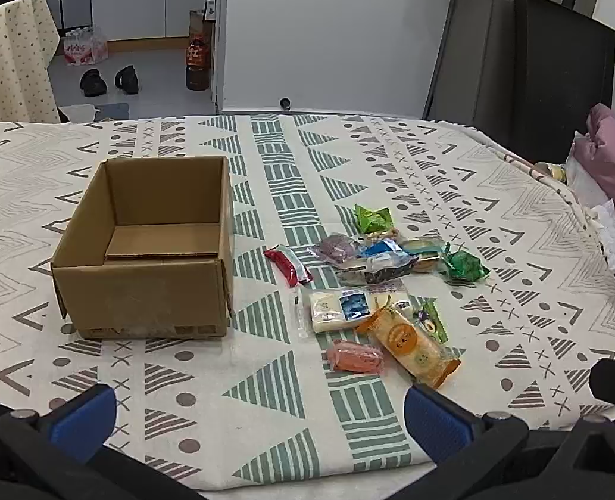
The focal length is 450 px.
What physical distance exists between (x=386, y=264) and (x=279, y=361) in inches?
5.90

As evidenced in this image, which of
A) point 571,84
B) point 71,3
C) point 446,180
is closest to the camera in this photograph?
point 446,180

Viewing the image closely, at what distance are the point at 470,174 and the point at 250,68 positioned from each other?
1198mm

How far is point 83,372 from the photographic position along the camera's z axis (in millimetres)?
361

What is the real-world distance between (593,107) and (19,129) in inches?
49.05

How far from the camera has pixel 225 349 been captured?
41.2 cm

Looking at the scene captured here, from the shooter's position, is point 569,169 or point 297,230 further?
point 569,169

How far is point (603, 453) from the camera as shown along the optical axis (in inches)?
2.79

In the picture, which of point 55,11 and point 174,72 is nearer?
point 174,72

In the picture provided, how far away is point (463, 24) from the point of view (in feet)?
5.090

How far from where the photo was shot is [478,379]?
16.43 inches

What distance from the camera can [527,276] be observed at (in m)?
0.561

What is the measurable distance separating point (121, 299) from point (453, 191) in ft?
1.818

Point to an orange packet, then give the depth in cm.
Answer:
(409, 345), 41.2 cm

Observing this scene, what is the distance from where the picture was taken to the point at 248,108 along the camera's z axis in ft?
5.852

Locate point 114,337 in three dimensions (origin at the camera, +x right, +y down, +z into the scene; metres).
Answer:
(-0.187, 0.083, 0.394)

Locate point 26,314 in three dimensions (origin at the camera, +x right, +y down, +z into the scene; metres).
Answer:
(-0.300, 0.066, 0.403)

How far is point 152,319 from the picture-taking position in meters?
0.378
